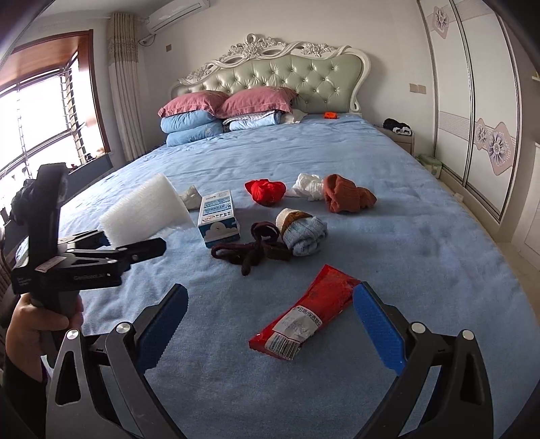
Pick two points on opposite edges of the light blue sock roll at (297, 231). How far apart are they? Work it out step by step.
Physical size: about 6.0 cm
Opposite edges: (276, 217), (319, 245)
Apparent size = sqrt((319 - 276)^2 + (245 - 217)^2) = 51 px
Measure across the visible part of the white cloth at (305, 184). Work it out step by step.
Physical size: about 4.3 cm
Opposite edges: (304, 198), (307, 173)
Apparent size = sqrt((307 - 304)^2 + (198 - 173)^2) = 25 px
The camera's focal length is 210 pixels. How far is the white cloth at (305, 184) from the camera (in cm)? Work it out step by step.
Depth = focal length * physical size / apparent size = 210 * 4.3 / 25 = 36.1 cm
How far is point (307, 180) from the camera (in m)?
0.340
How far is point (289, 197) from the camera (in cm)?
37.4
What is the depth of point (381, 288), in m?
0.178
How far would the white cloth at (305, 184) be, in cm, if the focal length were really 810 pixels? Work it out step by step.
Depth = focal length * physical size / apparent size = 810 * 4.3 / 25 = 139.3 cm
